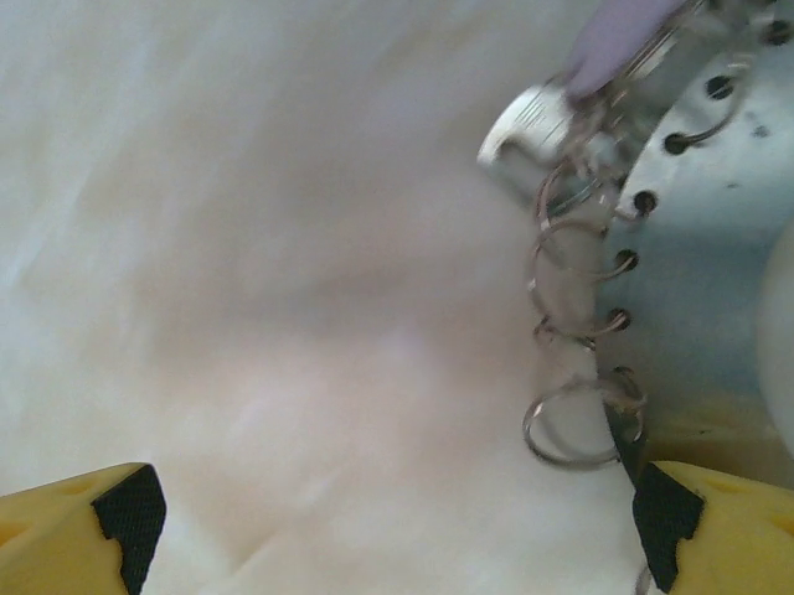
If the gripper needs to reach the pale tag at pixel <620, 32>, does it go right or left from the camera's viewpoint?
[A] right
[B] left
A
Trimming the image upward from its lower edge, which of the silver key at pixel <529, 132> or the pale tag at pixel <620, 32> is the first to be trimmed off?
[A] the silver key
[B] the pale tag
A
